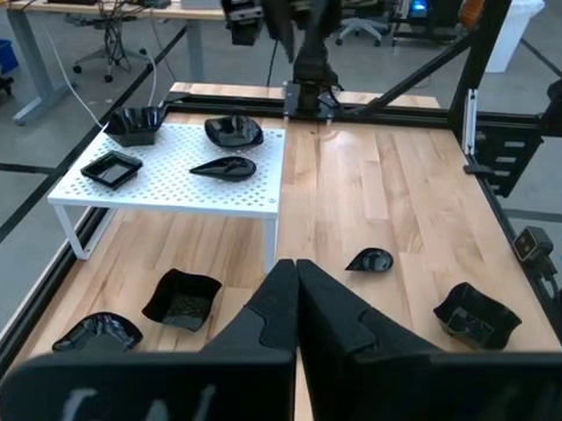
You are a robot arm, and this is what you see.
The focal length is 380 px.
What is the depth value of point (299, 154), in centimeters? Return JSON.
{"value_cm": 84.3}

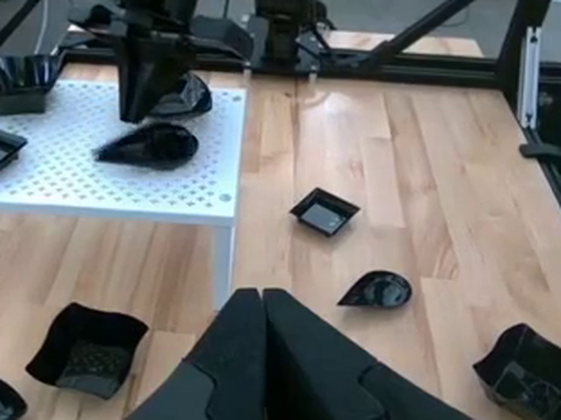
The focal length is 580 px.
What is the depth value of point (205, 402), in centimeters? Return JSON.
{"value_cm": 6.3}

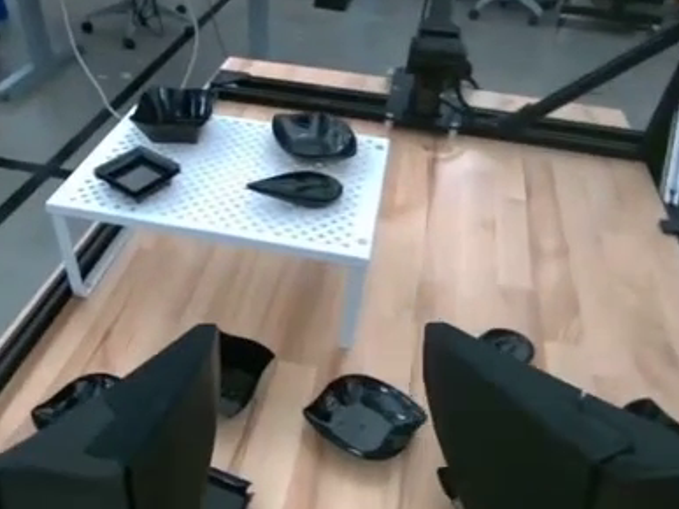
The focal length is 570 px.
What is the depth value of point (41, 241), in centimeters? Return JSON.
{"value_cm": 183.8}

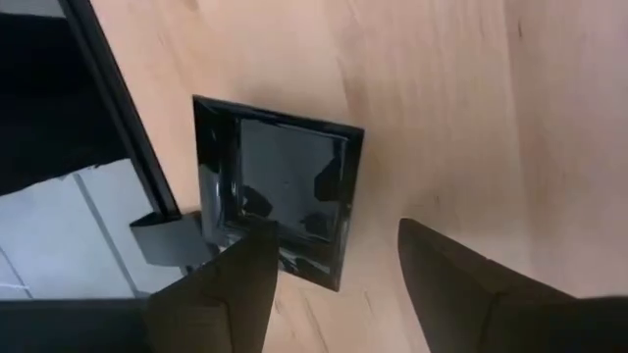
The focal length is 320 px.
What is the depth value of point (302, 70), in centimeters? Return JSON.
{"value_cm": 10.3}

